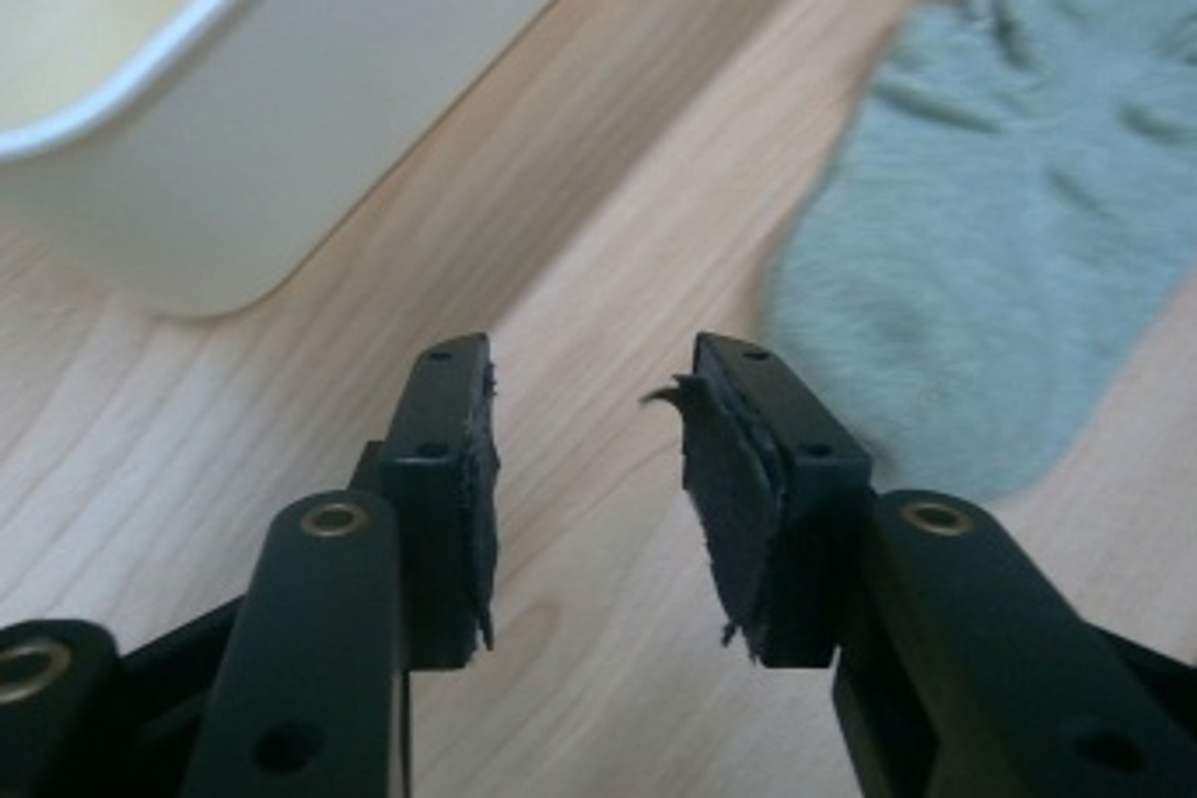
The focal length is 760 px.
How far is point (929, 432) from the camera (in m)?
0.17
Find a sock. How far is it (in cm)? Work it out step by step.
Pixel: (1027, 218)
Edges: (856, 117), (1171, 292)
Size in the image = sqrt((1171 - 856)**2 + (292 - 117)**2) = 360 px
Physical size ~ 8.3 cm
Distance from the camera = focal length * physical size / size in the image = 760 * 8.3 / 360 = 17.5 cm
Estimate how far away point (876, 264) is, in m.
0.17
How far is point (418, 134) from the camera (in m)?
0.17
